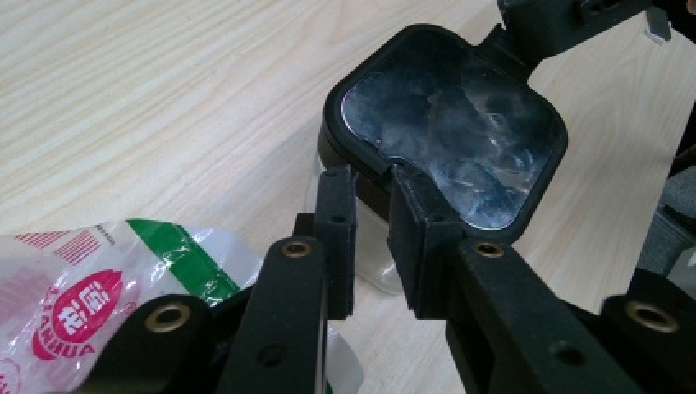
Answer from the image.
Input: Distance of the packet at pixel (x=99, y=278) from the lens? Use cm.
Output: 11.2 cm
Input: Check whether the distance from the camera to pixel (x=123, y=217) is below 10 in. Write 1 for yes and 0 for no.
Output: 1
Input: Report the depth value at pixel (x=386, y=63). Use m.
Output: 0.129 m
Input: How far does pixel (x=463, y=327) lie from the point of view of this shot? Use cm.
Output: 7.5 cm
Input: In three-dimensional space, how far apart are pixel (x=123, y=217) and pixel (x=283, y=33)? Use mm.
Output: 153 mm
